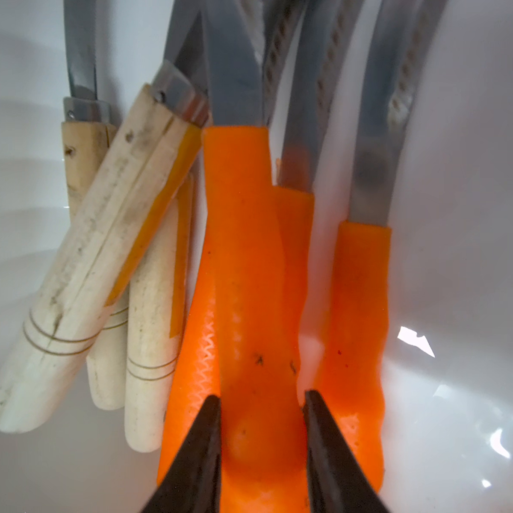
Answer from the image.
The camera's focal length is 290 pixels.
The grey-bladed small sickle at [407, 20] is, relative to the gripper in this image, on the right.
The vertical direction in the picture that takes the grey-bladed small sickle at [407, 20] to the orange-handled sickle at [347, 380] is down.
